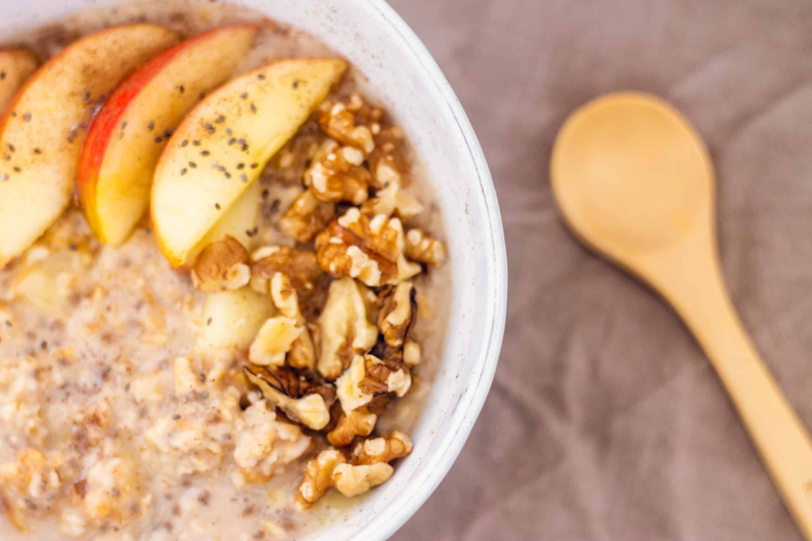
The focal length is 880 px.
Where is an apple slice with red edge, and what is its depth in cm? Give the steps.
Location: (149, 126)
Opposite edges: (86, 217), (235, 24)
Size in pixels = sqrt((235 - 86)^2 + (217 - 24)^2) = 244 px
Actual size ≈ 5.5 cm
Distance from the camera = focal length * actual size / size in pixels = 880 * 5.5 / 244 = 19.8 cm
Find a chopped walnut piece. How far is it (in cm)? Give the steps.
Location: (365, 249)
Opposite edges: (316, 236), (419, 265)
Size in pixels = sqrt((419 - 316)^2 + (265 - 236)^2) = 107 px
Actual size ≈ 2.4 cm
Distance from the camera = focal length * actual size / size in pixels = 880 * 2.4 / 107 = 19.7 cm
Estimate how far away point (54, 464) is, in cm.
19.9
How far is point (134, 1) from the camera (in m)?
0.202
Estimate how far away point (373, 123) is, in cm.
20.5
